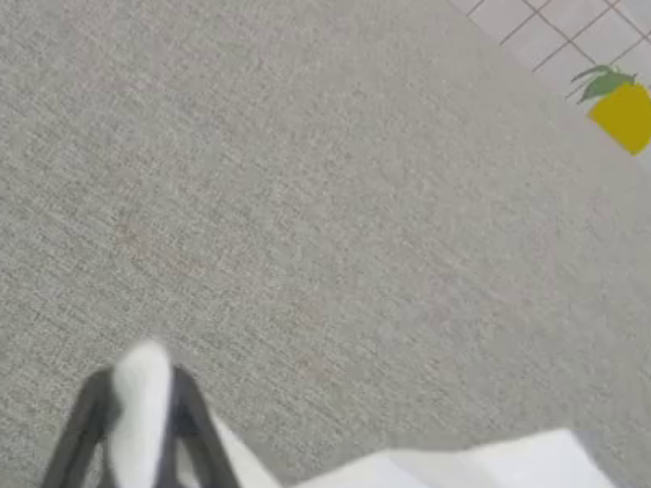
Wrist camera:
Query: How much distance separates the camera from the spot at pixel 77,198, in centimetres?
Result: 19.3 centimetres from the camera.
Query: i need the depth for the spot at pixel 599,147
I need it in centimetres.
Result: I'd estimate 44.7 centimetres.
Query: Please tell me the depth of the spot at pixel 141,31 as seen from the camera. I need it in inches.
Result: 9.7 inches from the camera.
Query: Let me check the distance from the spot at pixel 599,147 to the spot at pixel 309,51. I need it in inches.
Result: About 8.0 inches apart.
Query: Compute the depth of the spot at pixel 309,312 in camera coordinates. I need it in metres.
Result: The spot at pixel 309,312 sits about 0.224 metres away.
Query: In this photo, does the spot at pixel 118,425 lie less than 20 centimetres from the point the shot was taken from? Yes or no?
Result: Yes
